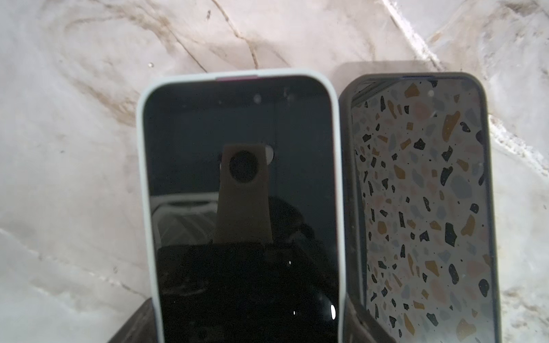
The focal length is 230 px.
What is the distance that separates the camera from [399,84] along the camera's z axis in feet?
0.381

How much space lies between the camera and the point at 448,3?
14.1 centimetres

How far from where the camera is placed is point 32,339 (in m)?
0.085

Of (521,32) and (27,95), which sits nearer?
(27,95)

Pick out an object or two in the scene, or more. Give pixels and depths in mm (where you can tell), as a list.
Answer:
- pale-blue-cased phone (241, 178)
- black-cased phone (422, 220): 115 mm

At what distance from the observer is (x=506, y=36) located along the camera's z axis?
0.485 feet

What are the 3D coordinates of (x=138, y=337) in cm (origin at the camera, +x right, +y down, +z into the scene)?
(-4.4, 4.9, 6.8)

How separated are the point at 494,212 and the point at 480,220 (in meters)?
0.027

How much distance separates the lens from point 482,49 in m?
0.144

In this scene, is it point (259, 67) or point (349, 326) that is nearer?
point (349, 326)

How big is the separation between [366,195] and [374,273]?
0.110ft

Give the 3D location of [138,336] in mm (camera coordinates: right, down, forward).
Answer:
(-44, 50, 69)

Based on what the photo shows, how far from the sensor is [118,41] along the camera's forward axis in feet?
0.333

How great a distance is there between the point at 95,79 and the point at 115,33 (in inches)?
0.87

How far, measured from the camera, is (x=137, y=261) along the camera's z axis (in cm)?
9.6

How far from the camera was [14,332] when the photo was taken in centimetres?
8.4

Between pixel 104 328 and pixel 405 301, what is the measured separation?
0.448ft
